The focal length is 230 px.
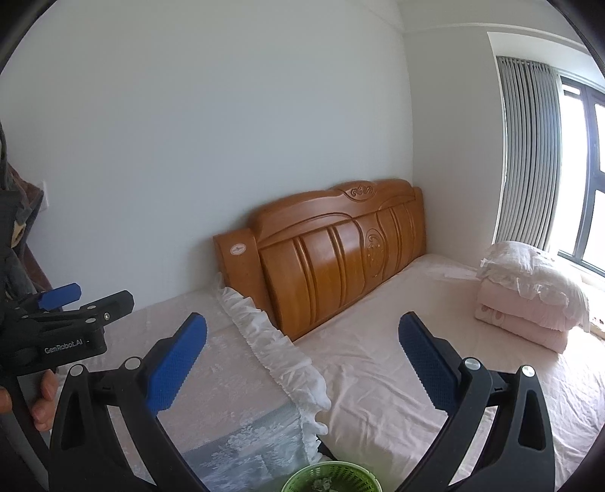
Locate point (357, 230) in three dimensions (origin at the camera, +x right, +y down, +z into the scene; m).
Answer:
(0.277, -0.095, 1.136)

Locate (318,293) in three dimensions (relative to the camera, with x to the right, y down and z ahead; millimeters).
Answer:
(72, 189, 996)

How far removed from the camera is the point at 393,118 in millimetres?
1302

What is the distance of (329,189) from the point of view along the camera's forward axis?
1.064 metres

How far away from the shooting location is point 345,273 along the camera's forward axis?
1084 mm

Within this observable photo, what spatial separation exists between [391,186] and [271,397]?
1.306 meters

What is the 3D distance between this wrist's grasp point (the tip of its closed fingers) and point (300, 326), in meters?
0.895

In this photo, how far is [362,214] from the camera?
116.7 centimetres

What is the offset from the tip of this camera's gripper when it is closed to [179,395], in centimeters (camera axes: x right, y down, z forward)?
(-27.6, 29.0, 26.4)

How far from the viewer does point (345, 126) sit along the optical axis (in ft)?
3.542

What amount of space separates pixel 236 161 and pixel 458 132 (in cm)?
148.9

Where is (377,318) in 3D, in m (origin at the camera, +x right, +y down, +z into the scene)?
(0.366, 0.337, 1.057)

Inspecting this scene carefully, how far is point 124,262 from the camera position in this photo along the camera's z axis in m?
0.640

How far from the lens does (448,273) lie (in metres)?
1.346

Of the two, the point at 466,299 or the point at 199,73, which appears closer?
the point at 199,73

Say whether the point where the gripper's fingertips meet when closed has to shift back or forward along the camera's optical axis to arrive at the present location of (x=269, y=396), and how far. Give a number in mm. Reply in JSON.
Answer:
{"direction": "forward", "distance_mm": 282}

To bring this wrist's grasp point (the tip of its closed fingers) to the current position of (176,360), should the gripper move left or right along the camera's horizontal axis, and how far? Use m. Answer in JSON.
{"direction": "left", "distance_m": 0.055}

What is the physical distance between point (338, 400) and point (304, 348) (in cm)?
29.0

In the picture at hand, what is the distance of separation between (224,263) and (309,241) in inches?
14.38

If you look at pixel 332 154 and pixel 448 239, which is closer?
pixel 332 154

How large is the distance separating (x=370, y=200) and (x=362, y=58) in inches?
35.48

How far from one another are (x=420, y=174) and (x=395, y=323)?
3.861ft

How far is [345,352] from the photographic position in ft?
2.889

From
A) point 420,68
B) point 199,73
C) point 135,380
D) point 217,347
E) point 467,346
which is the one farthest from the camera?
point 420,68

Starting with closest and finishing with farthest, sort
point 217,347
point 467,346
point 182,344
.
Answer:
point 182,344
point 217,347
point 467,346

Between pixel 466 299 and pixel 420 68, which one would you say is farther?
pixel 420 68

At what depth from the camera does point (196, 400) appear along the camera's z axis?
38.7cm
